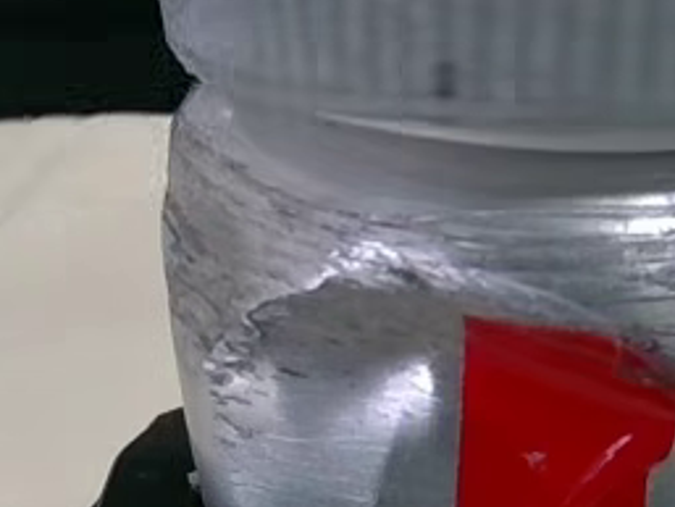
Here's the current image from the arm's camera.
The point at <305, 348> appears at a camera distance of 6 cm.
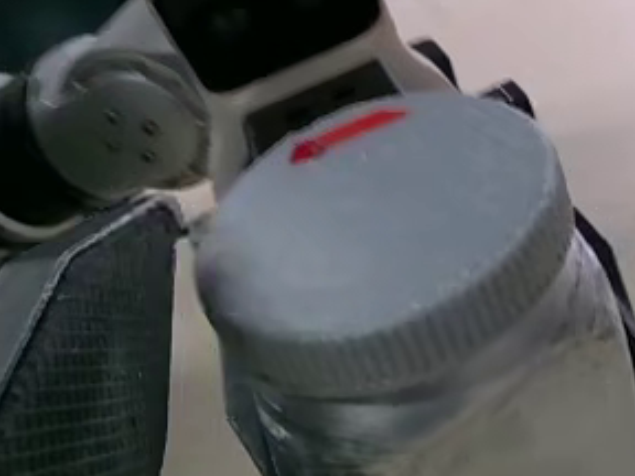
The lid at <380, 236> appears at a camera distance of 9 cm.
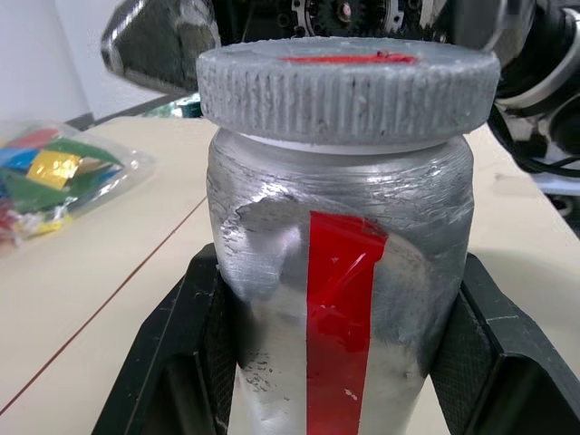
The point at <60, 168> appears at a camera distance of 37 cm.
